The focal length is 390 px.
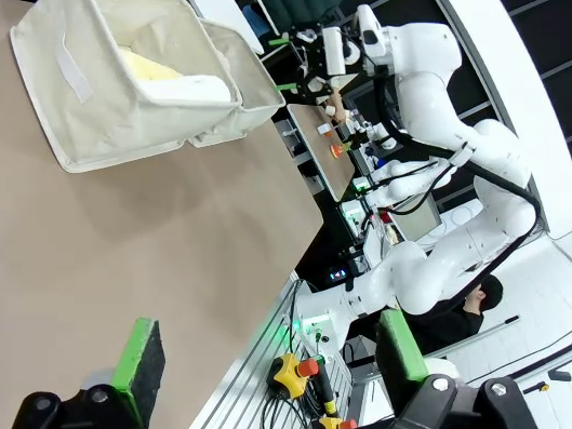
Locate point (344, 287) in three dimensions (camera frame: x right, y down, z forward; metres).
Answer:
(0.166, 0.207, 1.086)

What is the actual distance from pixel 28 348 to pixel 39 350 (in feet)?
0.036

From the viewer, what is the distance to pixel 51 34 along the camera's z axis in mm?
347

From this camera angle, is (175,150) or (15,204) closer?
(15,204)

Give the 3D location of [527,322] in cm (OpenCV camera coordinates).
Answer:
(230.3, 101.5, 313.9)

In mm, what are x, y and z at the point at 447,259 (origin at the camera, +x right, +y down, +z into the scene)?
(398, 111, 908)

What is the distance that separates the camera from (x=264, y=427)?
0.724m

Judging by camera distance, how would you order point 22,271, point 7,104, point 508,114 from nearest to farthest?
1. point 22,271
2. point 7,104
3. point 508,114

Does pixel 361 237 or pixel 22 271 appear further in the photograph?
pixel 361 237

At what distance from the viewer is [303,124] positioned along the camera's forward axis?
7.014 ft

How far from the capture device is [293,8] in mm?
2753

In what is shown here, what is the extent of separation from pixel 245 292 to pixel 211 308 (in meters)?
0.105

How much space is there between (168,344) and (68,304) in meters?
0.136

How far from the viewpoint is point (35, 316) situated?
0.934 ft

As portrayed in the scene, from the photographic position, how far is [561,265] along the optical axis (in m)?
3.566

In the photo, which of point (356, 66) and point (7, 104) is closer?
point (7, 104)

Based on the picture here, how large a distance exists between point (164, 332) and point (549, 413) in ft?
9.758

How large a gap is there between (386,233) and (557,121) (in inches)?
117.79

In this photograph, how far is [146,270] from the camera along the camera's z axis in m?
0.441

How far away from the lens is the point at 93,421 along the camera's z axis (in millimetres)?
85

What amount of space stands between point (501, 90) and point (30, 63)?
4.786 meters

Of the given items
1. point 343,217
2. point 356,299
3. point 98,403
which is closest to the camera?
point 98,403

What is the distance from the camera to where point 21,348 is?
258 mm
